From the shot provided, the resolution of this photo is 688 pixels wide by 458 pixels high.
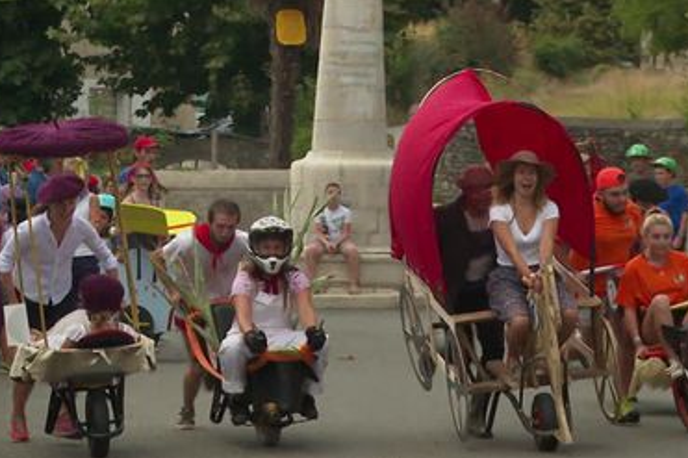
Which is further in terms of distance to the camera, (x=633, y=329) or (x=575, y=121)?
(x=575, y=121)

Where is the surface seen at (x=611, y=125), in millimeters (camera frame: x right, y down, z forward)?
(4520, -1758, 43956)

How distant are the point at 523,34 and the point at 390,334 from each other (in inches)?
2211

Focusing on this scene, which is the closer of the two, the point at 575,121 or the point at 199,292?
the point at 199,292

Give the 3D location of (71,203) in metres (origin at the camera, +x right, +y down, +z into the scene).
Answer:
(-1.61, -0.15, 15.43)

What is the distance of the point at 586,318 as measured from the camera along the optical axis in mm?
15915

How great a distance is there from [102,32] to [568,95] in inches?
539

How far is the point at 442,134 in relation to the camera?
15.1m

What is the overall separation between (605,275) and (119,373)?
12.7ft

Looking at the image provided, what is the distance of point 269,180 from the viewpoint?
32.4m

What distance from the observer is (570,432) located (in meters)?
14.2

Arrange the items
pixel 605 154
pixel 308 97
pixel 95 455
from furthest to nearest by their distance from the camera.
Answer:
pixel 308 97
pixel 605 154
pixel 95 455

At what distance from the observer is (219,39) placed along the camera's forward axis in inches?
2007

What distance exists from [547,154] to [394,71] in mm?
42931

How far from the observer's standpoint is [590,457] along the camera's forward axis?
1423 centimetres

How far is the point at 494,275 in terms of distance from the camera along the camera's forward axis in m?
14.9

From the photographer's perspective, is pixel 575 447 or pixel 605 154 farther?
pixel 605 154

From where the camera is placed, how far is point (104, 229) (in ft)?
68.7

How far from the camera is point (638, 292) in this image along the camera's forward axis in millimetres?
15844

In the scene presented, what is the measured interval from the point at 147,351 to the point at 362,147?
14.9 metres

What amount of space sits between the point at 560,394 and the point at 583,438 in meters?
0.79

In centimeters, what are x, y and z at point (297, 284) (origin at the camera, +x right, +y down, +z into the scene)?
(-26, 31, 1465)

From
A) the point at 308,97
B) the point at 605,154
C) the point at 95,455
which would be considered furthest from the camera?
the point at 308,97
